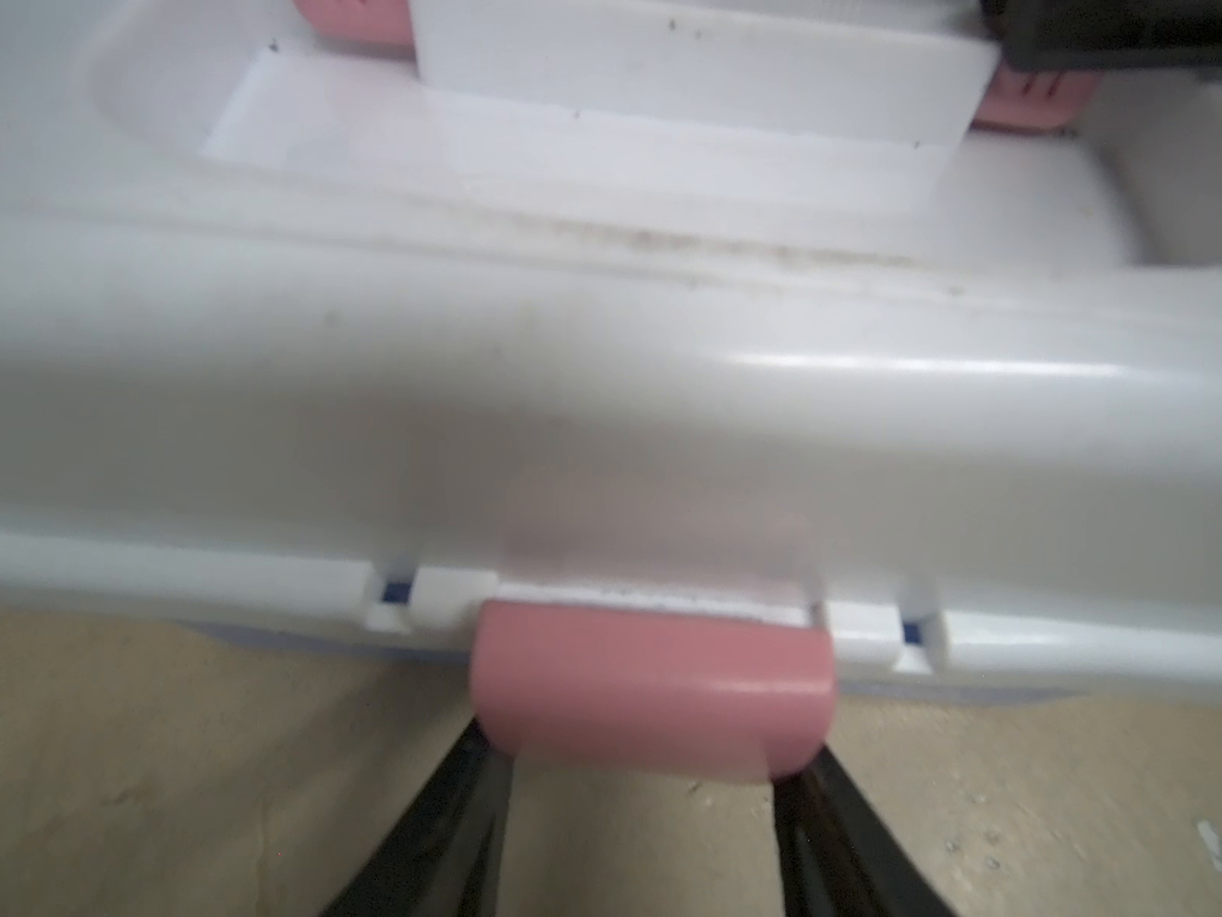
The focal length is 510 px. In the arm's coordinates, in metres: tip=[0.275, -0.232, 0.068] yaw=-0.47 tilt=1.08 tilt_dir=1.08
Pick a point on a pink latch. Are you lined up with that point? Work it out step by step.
Pink latch: pixel (651, 691)
Going straight down, the gripper lands at: (633, 740)
Error right in the picture ~ 0.001 m
Error up in the picture ~ 0.000 m
Picture right, in the arm's axes = (cos(yaw), sin(yaw)) = (cos(-0.47), sin(-0.47)) = (0.892, -0.453)
Picture up, in the arm's axes = (-sin(yaw), cos(yaw)) = (0.453, 0.892)
Move = error right * picture right + error up * picture up = 0.001 * (0.892, -0.453) + 0.000 * (0.453, 0.892) = (0.001, 0.000) m
Target = tip + move = (0.275, -0.232) + (0.001, 0.000) = (0.276, -0.232) m
Length of the move = sqrt(0.001**2 + 0.000**2) = 0.001 m
Lined up (within 0.02 m)? 0.001 < 0.02, so yes
